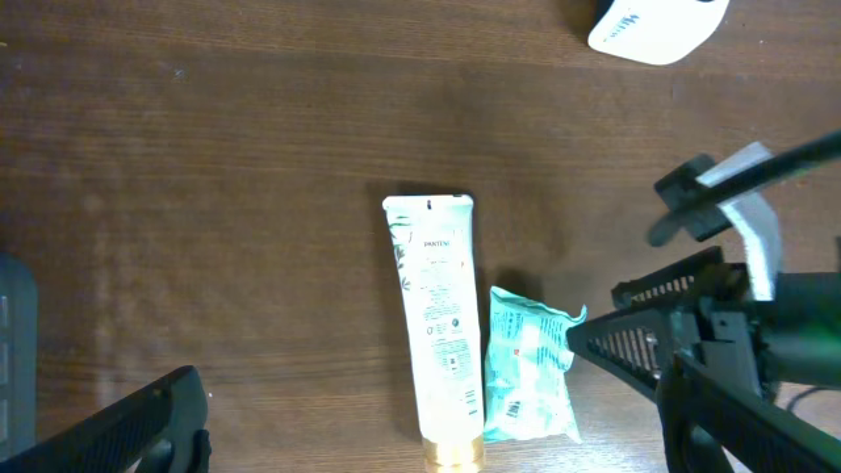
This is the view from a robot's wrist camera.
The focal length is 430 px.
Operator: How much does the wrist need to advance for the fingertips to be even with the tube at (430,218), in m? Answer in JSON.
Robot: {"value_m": 0.241}
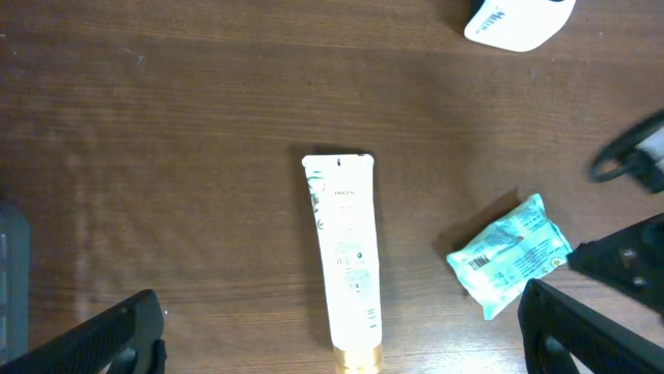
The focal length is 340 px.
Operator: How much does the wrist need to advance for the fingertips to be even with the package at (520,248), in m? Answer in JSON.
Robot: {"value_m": 0.220}
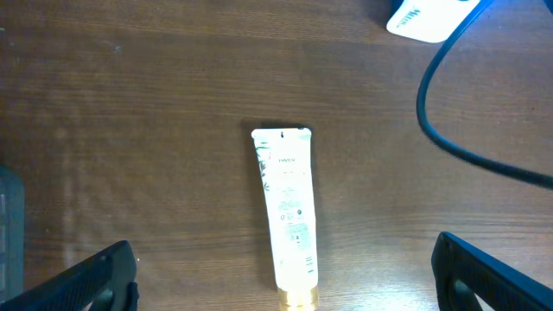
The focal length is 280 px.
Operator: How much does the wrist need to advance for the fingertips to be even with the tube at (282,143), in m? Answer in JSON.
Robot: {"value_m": 0.241}
